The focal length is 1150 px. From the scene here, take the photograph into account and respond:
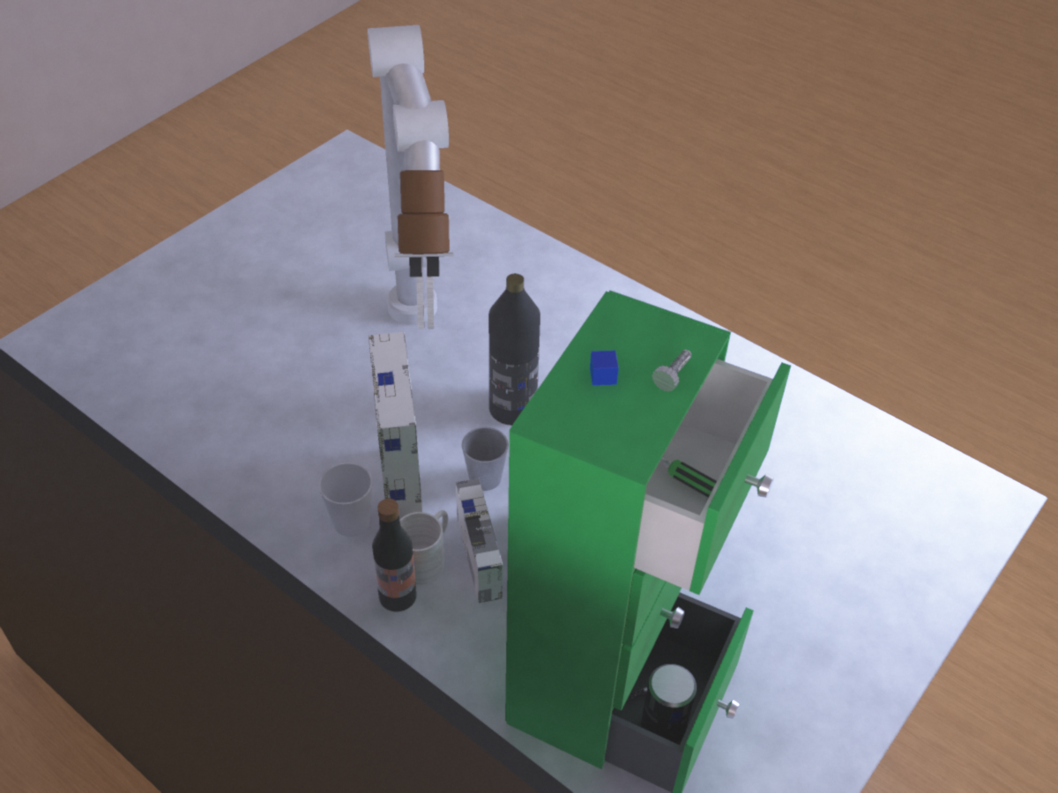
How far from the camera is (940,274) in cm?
369.6

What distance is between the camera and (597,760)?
5.332ft

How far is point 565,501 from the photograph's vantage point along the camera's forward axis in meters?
1.248

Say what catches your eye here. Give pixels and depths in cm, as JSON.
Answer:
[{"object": "box", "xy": [396, 421], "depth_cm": 170.5}, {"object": "block", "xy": [604, 367], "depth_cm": 124.2}]

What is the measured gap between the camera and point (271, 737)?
1.553 m

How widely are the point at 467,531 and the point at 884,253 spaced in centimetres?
242.2

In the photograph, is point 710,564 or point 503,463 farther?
point 503,463

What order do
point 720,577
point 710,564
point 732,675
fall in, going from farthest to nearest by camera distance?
point 720,577
point 732,675
point 710,564

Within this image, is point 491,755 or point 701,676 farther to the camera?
point 701,676

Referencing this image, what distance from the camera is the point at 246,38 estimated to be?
438.8 cm

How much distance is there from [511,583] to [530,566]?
5.9 cm

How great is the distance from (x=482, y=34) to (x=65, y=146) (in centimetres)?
168.7

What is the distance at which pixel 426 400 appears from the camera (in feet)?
6.952

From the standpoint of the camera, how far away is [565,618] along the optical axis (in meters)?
1.410

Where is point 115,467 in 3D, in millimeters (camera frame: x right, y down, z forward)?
(-466, 80, 1299)

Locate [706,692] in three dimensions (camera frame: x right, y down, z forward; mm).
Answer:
(244, 408, 1581)

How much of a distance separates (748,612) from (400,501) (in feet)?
1.865

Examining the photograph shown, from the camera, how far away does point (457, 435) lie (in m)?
2.062
